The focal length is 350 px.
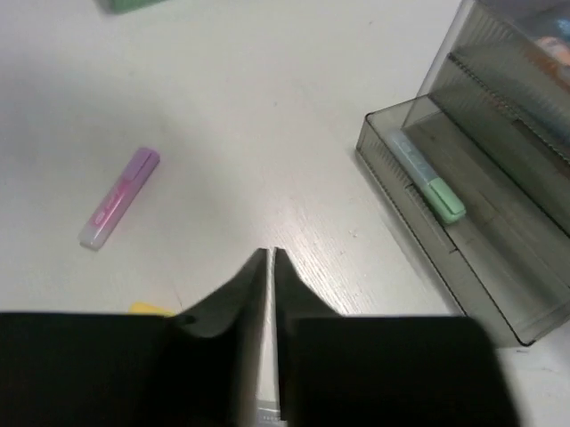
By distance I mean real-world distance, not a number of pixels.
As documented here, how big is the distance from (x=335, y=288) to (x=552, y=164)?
205mm

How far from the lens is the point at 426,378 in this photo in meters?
0.03

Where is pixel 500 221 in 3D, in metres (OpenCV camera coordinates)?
(0.223, 0.003, 0.359)

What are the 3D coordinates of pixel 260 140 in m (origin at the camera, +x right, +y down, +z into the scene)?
(-0.028, -0.089, 0.396)

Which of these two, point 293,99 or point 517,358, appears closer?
point 517,358

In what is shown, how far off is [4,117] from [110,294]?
0.862ft

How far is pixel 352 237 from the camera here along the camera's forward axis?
0.35m

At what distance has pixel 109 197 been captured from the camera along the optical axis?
1.137 feet

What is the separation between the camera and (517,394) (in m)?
0.29

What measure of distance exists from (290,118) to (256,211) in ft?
0.42

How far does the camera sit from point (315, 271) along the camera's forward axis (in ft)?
1.09

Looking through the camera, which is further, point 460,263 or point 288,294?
point 460,263

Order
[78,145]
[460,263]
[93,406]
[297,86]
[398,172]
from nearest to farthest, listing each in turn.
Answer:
[93,406] → [460,263] → [398,172] → [78,145] → [297,86]

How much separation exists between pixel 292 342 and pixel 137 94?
0.46 metres

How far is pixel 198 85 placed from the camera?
42.8 centimetres

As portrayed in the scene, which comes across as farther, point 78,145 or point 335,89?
point 335,89

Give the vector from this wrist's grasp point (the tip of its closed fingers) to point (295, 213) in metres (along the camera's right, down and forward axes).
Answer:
(0.016, -0.022, 0.208)

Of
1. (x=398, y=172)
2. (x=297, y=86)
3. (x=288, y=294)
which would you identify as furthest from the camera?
(x=297, y=86)

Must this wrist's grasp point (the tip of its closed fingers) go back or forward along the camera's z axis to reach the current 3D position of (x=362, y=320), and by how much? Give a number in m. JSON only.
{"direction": "back", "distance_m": 0.116}

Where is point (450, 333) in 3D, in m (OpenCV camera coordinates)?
(0.016, 0.011, 0.034)

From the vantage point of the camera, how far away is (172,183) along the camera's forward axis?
0.37 m

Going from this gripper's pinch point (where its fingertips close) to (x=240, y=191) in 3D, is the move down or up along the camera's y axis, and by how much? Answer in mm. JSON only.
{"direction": "up", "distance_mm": 45}

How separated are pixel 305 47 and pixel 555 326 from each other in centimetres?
41.3

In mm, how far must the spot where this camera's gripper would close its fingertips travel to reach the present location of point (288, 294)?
55

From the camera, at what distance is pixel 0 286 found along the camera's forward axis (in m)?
0.32

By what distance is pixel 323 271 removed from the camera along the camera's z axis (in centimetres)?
33.2

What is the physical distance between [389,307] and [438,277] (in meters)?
0.06
